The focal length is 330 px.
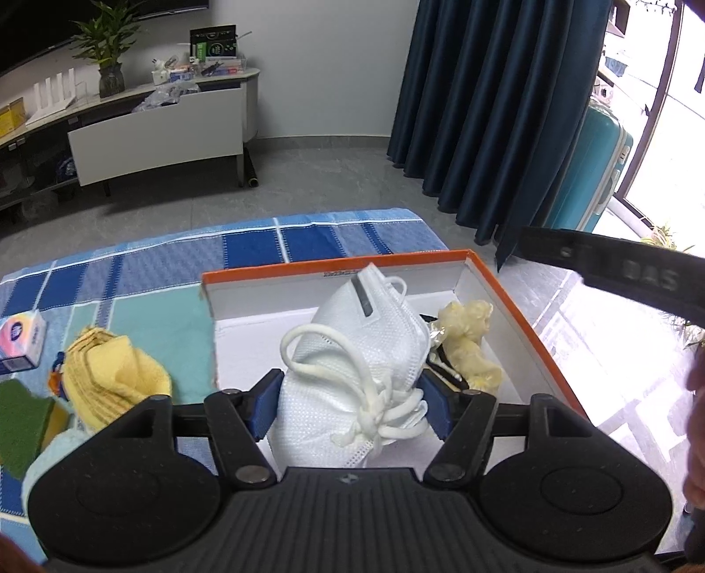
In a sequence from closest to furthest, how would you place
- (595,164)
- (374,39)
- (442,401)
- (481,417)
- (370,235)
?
(481,417) < (442,401) < (370,235) < (595,164) < (374,39)

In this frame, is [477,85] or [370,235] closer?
[370,235]

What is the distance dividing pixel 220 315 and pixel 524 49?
108.2cm

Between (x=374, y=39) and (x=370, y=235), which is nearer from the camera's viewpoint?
(x=370, y=235)

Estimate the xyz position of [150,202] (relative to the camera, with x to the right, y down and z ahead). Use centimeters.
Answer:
(-77.9, -37.8, 105.5)

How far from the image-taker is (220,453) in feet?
0.215

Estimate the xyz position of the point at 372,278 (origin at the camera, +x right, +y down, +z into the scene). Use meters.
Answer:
(0.009, -0.011, 0.158)

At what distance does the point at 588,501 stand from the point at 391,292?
0.121 metres

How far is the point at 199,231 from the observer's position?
33.6 cm

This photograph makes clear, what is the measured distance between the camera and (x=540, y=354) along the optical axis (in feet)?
0.710

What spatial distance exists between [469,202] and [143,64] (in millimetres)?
1419

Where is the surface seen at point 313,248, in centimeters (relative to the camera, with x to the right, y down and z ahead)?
(-4.1, -5.5, 33.9)

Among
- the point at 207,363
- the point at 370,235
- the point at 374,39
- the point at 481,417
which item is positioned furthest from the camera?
the point at 374,39

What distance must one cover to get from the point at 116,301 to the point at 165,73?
104.6 centimetres

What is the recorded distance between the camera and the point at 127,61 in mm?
811

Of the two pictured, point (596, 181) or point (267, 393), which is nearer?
point (267, 393)

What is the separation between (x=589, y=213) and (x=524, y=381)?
46.38 inches

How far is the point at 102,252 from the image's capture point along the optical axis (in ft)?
0.974

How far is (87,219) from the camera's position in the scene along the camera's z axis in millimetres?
947

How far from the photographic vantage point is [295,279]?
24.8 centimetres

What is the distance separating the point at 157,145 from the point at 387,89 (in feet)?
3.690

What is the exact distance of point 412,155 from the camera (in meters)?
1.340

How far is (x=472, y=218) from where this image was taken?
114.1 centimetres
